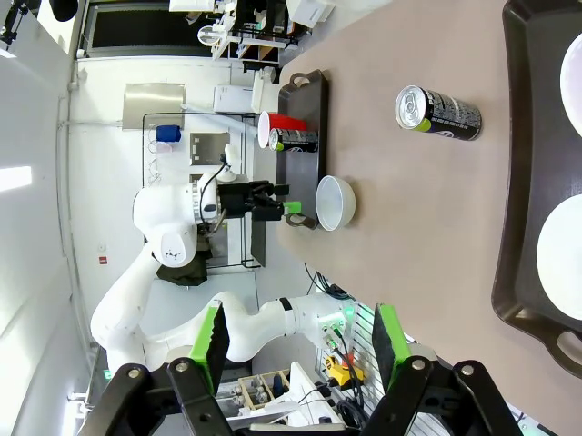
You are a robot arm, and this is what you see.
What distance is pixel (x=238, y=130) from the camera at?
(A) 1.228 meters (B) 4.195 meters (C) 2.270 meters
(B)

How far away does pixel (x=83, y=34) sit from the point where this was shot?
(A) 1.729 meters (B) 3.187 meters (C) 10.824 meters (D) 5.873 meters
(B)

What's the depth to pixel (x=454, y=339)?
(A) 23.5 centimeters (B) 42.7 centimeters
(B)

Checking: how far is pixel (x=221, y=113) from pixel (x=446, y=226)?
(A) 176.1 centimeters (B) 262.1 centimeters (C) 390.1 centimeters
(C)

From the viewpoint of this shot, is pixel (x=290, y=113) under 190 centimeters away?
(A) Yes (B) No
(A)

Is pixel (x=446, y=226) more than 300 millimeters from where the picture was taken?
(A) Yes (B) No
(A)

